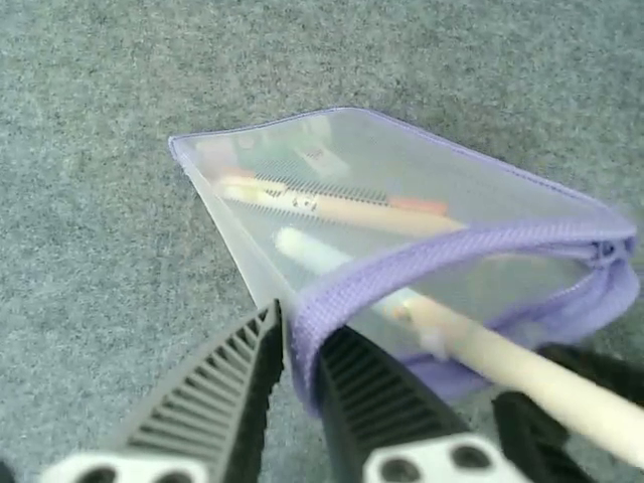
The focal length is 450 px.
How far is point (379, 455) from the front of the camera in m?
0.072

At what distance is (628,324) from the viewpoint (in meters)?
0.299

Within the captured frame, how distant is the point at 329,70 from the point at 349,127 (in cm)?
5.0

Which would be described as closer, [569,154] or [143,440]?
[143,440]

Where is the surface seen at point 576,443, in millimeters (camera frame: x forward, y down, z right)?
(289, 127, 162)

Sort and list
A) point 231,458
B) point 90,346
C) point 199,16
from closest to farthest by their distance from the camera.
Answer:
point 231,458, point 90,346, point 199,16

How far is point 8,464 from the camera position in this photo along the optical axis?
26.5cm

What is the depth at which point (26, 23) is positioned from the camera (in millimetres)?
298

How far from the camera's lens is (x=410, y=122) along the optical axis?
30.6 cm

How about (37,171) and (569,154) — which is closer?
(37,171)

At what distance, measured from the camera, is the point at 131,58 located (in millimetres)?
300

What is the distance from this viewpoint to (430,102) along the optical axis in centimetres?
30.9

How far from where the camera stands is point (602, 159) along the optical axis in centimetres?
31.1

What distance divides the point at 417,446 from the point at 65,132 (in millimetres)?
299

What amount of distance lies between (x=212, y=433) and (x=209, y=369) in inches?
0.74

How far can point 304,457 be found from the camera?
0.276 meters

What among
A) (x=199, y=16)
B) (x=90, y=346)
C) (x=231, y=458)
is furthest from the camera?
(x=199, y=16)

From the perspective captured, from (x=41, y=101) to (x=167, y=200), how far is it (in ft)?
0.341

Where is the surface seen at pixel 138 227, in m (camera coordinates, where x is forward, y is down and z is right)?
(0.287, -0.009, -0.115)

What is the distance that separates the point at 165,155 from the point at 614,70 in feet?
1.031

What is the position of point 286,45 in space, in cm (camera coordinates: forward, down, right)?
(30.7, -13.3, -2.3)

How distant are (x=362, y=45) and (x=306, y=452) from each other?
0.873 ft

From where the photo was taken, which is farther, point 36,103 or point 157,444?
point 36,103
